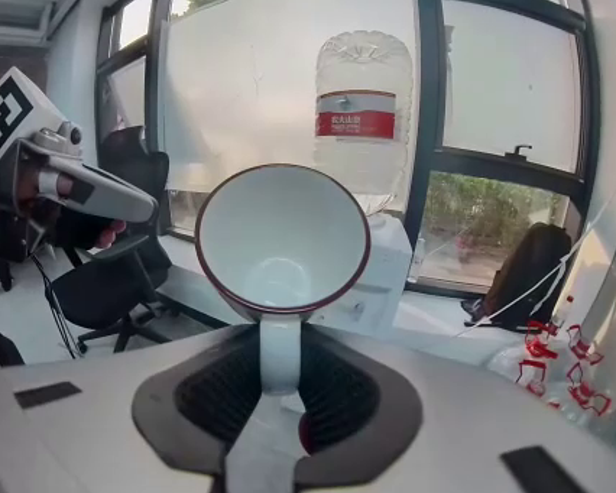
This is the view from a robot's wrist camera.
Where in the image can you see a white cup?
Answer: (282,236)
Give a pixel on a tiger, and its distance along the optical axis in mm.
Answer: I don't see any tiger in this image.
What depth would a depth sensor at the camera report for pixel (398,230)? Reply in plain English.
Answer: Pixel (398,230) is at a depth of 582 millimetres.
